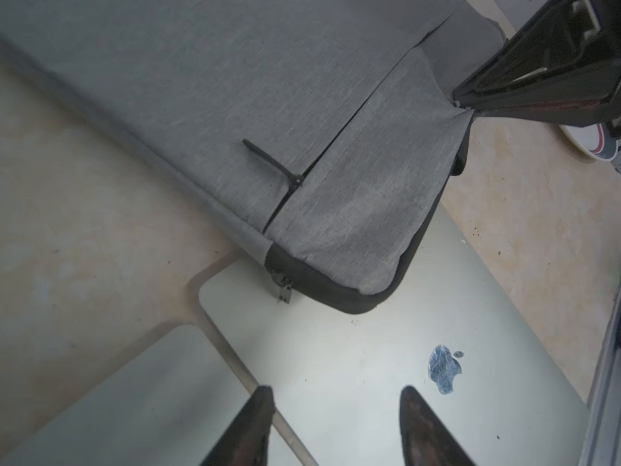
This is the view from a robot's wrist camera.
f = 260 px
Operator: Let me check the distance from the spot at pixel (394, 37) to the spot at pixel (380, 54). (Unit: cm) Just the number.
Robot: 3.2
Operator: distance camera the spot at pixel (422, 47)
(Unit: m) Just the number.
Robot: 0.213
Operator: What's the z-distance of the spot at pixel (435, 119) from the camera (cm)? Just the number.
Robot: 16.4
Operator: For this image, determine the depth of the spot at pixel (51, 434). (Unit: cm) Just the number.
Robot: 12.1
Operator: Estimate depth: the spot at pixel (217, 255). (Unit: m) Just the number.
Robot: 0.169
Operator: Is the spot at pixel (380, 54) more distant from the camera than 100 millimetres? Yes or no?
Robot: yes
